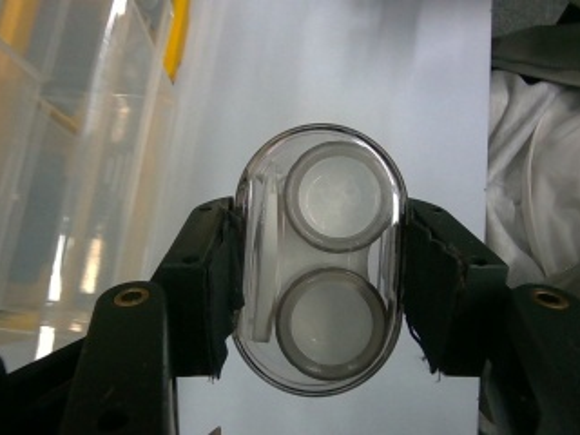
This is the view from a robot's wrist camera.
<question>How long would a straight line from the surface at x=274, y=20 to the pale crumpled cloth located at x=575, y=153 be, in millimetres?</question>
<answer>That's roughly 369 mm.</answer>
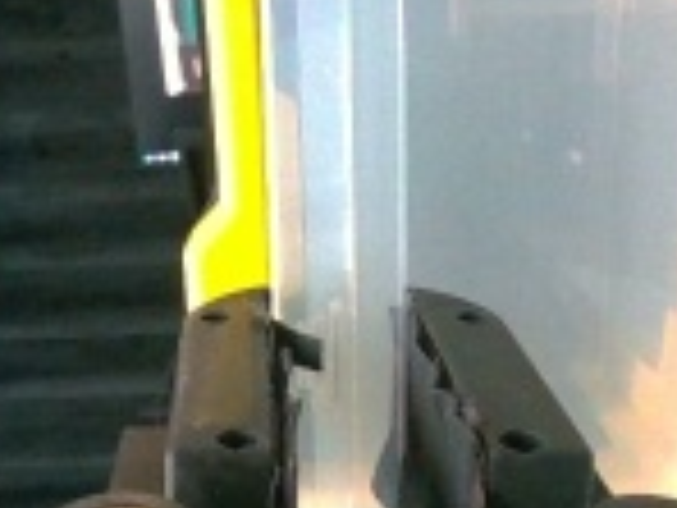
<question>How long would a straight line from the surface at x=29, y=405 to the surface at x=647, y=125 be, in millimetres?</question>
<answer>That's roughly 2193 mm.</answer>
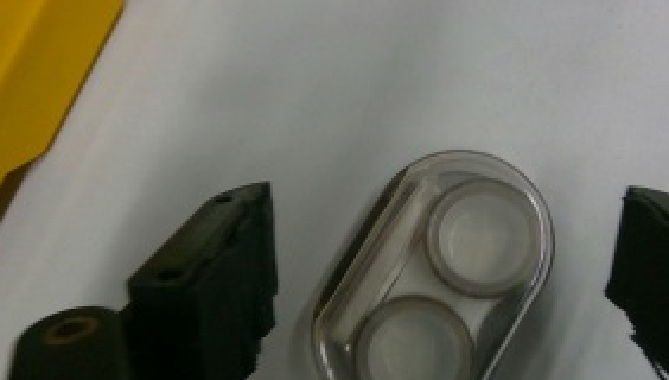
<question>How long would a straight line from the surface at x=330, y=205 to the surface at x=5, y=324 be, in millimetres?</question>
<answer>That's roughly 93 mm.</answer>
